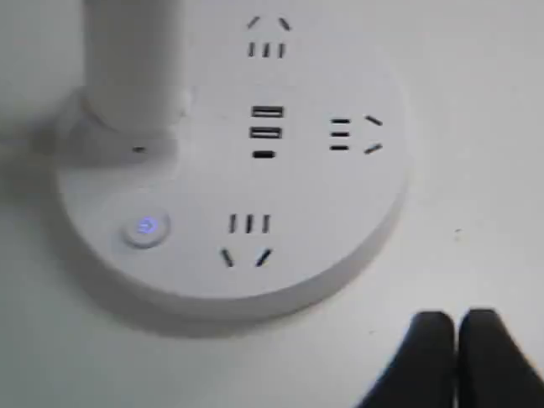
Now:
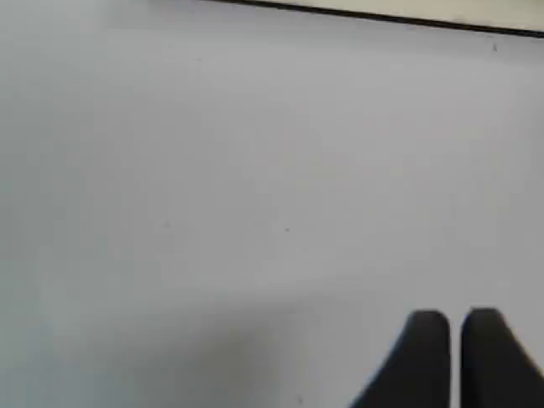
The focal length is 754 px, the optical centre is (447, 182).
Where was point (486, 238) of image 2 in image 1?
out of view
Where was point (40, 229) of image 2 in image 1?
[442, 45]
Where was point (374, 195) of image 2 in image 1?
out of view
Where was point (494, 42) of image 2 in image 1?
out of view
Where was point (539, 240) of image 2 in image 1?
out of view
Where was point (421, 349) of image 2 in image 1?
on the gripper
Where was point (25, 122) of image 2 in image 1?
out of view
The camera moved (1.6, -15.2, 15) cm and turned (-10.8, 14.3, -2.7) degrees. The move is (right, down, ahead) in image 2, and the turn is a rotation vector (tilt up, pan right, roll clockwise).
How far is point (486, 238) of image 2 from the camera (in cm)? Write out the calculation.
Match in image 1: out of view, so can't triangulate
Estimated depth: about 24.2 cm
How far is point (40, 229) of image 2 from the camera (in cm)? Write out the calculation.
Match in image 1: (442, 45)
Lens distortion: small
Without the rotation = (442, 45) rotated by (10.8, -14.3, 2.7) degrees = (254, -122)
Parallax in y = -122 - 229 = -351 px
Pixels from centre = -122 - 182 = -304 px
Depth = (focal length * move down - pixels from centre * move ahead) / parallax = (754 * (-15.2) - (-304) * 15) / (-351) = (-11460.8 - (-4560)) / (-351) = -6900.8 / (-351) = 19.7 cm
